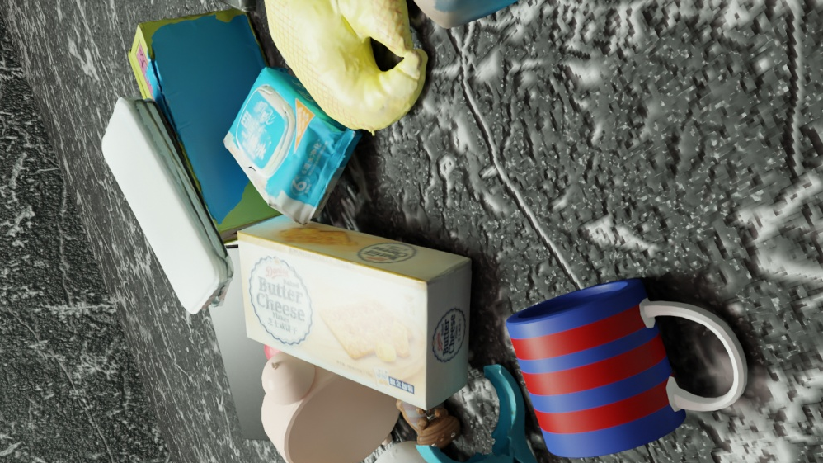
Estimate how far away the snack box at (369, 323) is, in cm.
61.7
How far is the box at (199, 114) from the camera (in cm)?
76.5
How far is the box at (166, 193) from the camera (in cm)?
72.2
